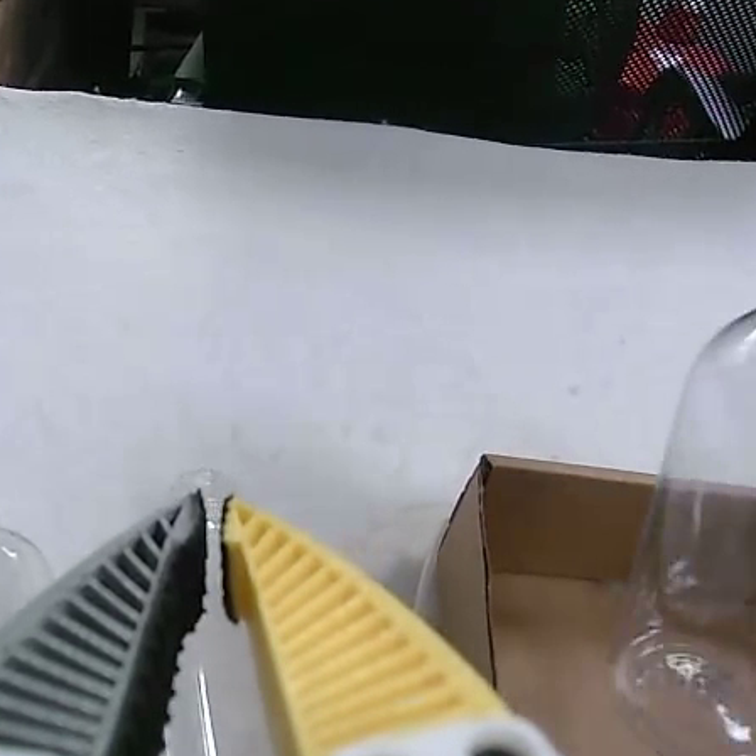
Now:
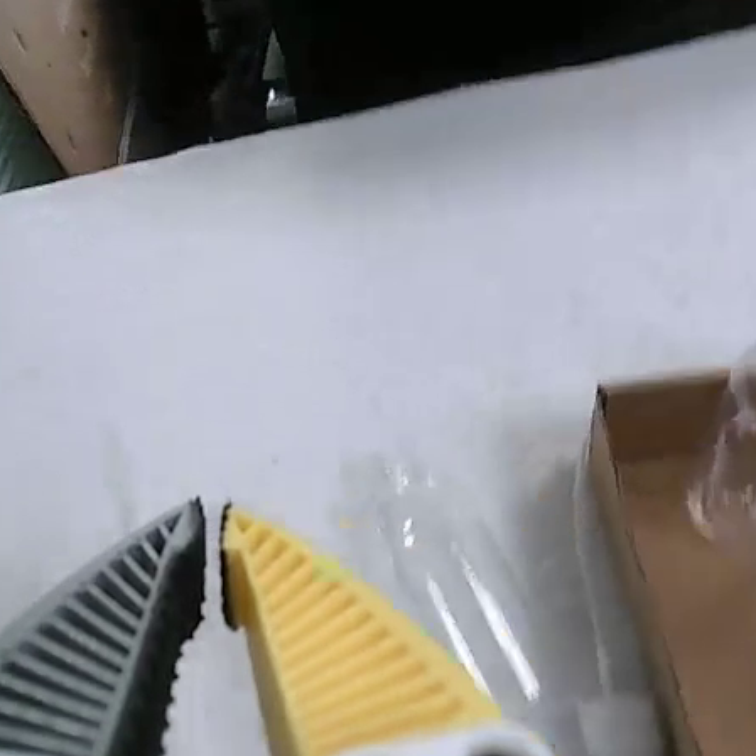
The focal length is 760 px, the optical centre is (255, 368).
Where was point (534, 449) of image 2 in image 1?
[381, 524]
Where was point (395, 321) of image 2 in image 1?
[256, 337]
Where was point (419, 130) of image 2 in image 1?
[331, 156]
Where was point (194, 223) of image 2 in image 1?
[49, 166]
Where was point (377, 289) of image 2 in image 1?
[244, 297]
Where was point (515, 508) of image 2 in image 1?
hidden
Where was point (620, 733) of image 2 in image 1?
out of view
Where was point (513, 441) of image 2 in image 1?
[360, 508]
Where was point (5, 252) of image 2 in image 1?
out of view
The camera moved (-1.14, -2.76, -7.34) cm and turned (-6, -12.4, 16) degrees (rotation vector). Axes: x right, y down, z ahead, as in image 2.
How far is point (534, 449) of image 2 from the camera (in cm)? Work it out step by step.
Match in image 1: (381, 524)
Lens distortion: small
With the camera's turn undone = (381, 524) rotated by (6, 12.4, -16) degrees = (584, 384)
Parallax in y = 384 - 449 = -65 px
Pixels from centre = 384 - 368 = 16 px
Depth = (focal length * move down - pixels from centre * move ahead) / parallax = (760 * (-2.76) - 16 * (-7.34)) / (-65) = (-2097.6 - (-117.44)) / (-65) = -1980.16 / (-65) = 30.5 cm
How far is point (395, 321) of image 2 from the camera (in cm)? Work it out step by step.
Match in image 1: (256, 337)
Lens distortion: small
With the camera's turn undone = (256, 337) rotated by (6, 12.4, -16) degrees = (402, 233)
Parallax in y = 233 - 321 = -88 px
Pixels from centre = 233 - 368 = -135 px
Depth = (focal length * move down - pixels from centre * move ahead) / parallax = (760 * (-2.76) - (-135) * (-7.34)) / (-88) = (-2097.6 - 990.9) / (-88) = -3088.5 / (-88) = 35.1 cm
